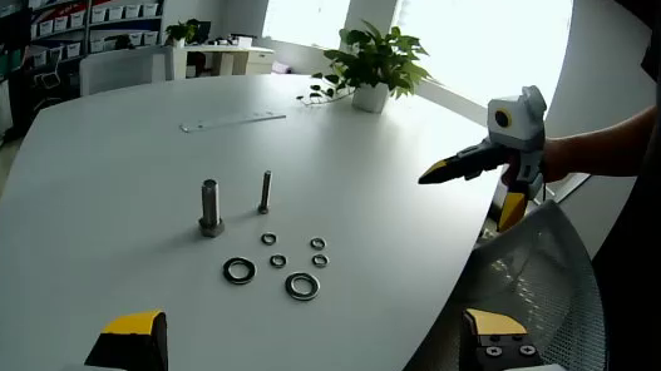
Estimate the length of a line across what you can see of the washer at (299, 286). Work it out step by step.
Physical size ≈ 3.7 cm
Opposite edges: (285, 286), (319, 286)
Apparent size = 319 - 285 = 34 px
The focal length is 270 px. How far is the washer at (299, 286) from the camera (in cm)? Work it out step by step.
Distance from the camera = focal length · physical size / apparent size = 270 · 3.7 / 34 = 29.4 cm
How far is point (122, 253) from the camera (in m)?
0.250
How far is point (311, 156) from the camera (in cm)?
54.1
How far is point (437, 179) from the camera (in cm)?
30.9
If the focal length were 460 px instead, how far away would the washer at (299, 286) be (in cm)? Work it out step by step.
Distance from the camera = focal length · physical size / apparent size = 460 · 3.7 / 34 = 50.1 cm
